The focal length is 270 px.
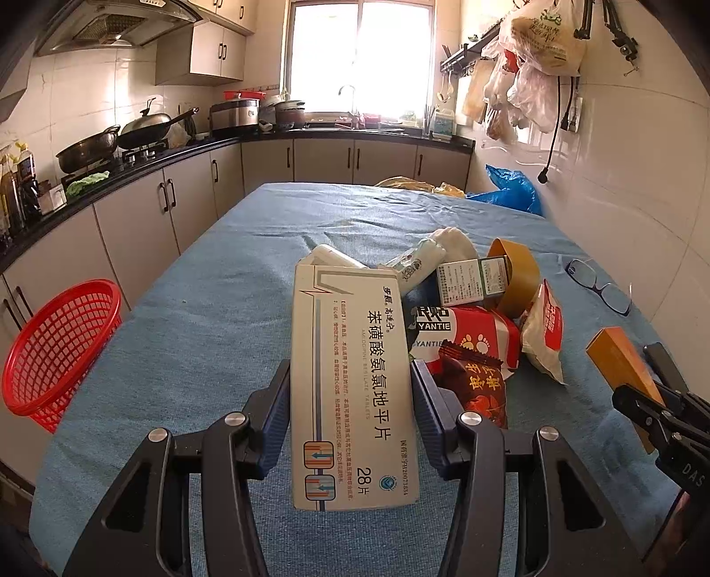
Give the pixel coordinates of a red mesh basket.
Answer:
(61, 350)

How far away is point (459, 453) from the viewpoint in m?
0.066

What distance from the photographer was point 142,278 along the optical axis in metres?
0.832

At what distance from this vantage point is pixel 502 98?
76.0 cm

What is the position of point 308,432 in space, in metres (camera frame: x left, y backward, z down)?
(0.016, -0.090, 0.051)

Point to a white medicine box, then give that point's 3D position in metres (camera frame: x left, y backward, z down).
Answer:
[350,381], at (0.001, -0.102, 0.034)

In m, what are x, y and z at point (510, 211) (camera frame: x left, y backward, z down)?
(-0.382, -0.556, -0.202)

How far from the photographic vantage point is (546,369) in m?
0.159

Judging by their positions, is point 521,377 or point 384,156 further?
point 384,156

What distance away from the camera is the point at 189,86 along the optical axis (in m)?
1.301

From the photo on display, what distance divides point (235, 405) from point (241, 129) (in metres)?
1.792

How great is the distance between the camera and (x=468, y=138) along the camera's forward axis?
1403mm

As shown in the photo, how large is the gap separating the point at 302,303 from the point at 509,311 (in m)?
0.184

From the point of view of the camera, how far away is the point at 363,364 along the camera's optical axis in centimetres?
10.6

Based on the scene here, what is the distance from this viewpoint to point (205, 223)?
1.252 meters

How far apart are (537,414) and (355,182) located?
5.299 ft

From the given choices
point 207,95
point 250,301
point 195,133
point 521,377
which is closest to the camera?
point 521,377

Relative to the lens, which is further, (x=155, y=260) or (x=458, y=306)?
(x=155, y=260)

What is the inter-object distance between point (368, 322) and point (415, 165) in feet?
5.272
